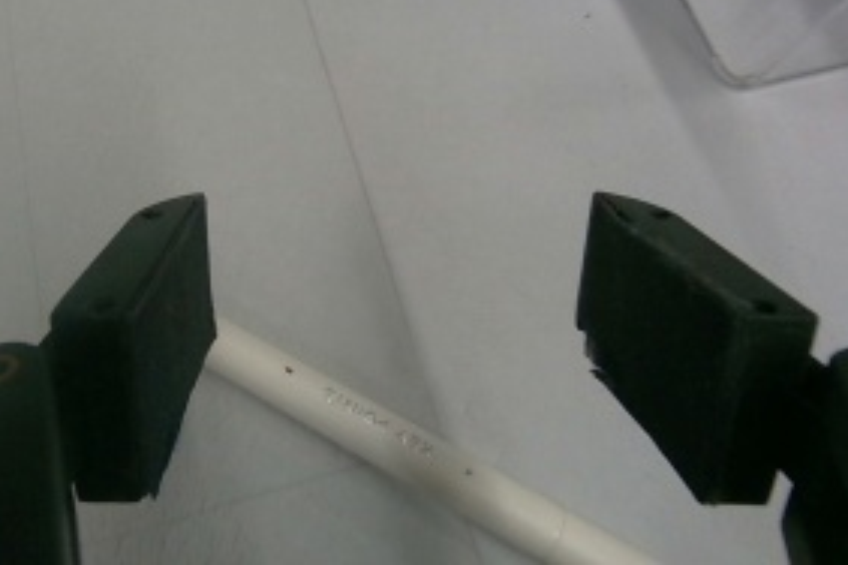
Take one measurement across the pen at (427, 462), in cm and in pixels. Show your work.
True span ≈ 1.3 cm
Edges: (413, 488), (440, 441)
Apparent span = √((440 − 413)² + (488 − 441)²) = 54 px
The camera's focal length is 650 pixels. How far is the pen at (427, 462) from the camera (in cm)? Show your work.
Depth = focal length × true span / apparent span = 650 × 1.3 / 54 = 15.6 cm
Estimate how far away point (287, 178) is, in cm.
18.8
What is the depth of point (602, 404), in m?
0.168
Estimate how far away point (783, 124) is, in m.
0.196
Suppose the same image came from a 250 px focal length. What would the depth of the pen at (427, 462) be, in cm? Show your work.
Depth = focal length × true span / apparent span = 250 × 1.3 / 54 = 6.0 cm
